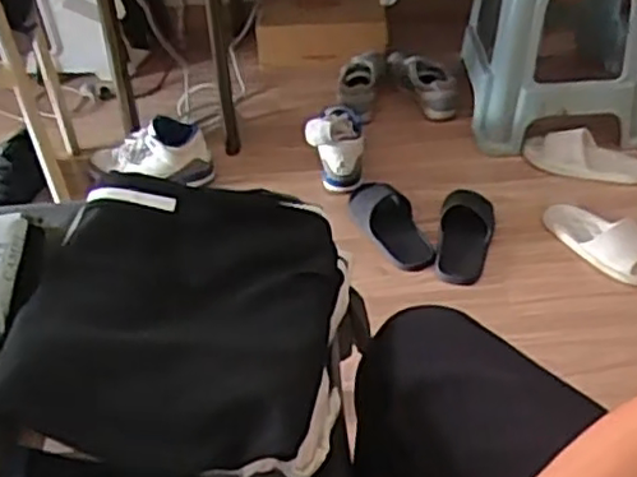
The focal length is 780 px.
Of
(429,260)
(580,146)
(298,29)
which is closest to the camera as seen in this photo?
(429,260)

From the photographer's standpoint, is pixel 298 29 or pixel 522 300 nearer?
pixel 522 300

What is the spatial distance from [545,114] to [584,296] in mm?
449

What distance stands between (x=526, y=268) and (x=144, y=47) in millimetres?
1147

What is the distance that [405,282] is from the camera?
4.792 feet

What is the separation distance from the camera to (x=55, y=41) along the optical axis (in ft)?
6.84

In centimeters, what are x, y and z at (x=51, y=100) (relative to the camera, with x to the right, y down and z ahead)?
(-62.9, -32.7, 186.0)

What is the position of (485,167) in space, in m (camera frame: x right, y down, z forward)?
(0.368, -0.156, 1.706)

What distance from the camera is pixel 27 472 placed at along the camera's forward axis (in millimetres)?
699

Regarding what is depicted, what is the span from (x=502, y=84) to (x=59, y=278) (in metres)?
1.14

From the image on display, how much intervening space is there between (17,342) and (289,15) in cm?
148.6

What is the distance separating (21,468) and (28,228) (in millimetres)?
214

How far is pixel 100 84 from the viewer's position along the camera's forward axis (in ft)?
6.81

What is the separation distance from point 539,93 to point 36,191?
110.1 centimetres

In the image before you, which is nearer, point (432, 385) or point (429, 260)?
point (432, 385)

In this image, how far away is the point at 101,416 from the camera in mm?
590

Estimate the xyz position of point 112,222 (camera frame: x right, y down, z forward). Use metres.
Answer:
(-0.193, -0.015, 0.738)

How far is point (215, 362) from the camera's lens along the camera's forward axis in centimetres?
61.5

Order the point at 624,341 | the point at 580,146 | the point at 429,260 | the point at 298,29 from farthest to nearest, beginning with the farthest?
1. the point at 298,29
2. the point at 580,146
3. the point at 429,260
4. the point at 624,341

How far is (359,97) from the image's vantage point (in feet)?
6.08

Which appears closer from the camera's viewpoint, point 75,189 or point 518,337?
point 518,337

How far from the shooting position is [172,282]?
27.68 inches

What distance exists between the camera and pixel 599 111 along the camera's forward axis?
166.7 centimetres
